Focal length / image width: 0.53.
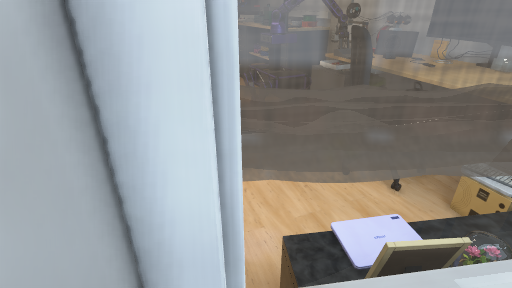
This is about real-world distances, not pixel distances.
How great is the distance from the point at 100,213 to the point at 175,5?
145 mm

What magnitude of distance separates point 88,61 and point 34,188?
0.282 ft

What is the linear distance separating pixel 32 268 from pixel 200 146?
0.117m

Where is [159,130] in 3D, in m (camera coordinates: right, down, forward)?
(-0.069, -0.010, 0.200)

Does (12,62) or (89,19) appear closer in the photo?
(12,62)

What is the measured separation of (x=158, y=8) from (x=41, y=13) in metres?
0.058

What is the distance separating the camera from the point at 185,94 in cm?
19.1

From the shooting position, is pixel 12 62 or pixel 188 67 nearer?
pixel 12 62

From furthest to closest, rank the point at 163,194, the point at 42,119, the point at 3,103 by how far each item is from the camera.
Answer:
the point at 163,194
the point at 42,119
the point at 3,103

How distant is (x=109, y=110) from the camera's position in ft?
0.618

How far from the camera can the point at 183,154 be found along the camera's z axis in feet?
0.691

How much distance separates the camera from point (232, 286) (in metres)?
0.329

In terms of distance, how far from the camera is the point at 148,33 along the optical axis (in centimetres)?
17.1

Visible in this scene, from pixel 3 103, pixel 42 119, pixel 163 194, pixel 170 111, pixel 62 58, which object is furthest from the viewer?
pixel 163 194

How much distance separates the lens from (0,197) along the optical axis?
10.6 centimetres

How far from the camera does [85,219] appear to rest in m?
0.169

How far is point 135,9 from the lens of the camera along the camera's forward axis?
0.540ft

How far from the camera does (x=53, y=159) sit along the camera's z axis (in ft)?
0.463

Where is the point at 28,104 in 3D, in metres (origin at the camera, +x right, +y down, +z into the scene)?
(-0.102, -0.018, 0.125)

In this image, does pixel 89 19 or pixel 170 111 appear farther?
pixel 170 111

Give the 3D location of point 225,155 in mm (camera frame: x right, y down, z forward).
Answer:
(-27, 10, 250)

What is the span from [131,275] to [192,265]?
5.3 cm
